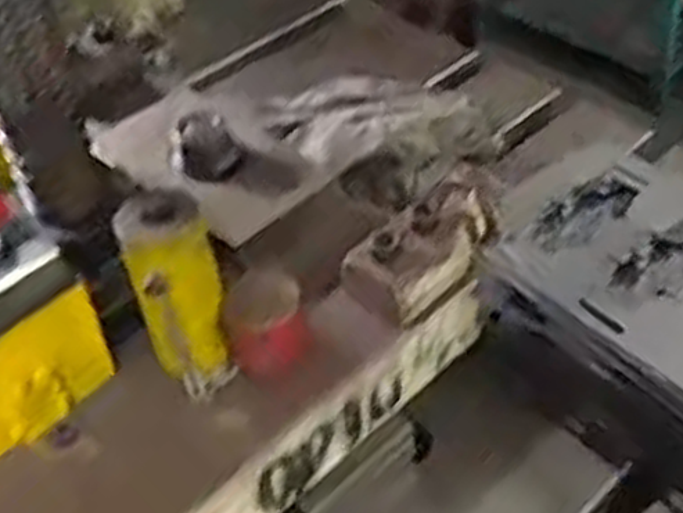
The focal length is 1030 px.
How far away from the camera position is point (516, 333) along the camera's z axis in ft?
2.238

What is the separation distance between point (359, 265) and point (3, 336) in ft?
0.579

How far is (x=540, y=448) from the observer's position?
652 mm

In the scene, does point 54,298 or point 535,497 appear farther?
point 535,497

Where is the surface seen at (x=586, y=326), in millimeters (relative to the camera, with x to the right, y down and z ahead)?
(150, 43, 624)

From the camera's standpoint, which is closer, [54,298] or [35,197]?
[54,298]

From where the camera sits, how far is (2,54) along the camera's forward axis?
0.500m

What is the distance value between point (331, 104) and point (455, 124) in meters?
0.105

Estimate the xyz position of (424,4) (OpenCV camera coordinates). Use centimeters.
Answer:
(17.5, -52.7, 213.5)

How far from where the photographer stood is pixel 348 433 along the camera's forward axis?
0.554 meters

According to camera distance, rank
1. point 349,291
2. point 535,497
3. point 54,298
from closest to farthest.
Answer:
point 54,298 → point 349,291 → point 535,497

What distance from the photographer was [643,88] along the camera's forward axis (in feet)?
9.020

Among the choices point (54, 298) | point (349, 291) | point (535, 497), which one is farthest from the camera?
point (535, 497)

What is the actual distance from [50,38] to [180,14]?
2.045ft

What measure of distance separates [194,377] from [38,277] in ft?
0.298

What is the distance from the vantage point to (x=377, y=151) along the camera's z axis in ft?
2.609

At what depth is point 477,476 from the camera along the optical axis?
0.637 m

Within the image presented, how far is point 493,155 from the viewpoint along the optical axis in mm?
836

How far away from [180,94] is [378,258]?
23.5 cm

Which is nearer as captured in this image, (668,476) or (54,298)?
(54,298)

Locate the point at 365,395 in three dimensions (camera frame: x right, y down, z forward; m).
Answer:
(0.013, 0.073, 0.554)

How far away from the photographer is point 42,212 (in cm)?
57.9

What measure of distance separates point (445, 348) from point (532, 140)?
449 mm
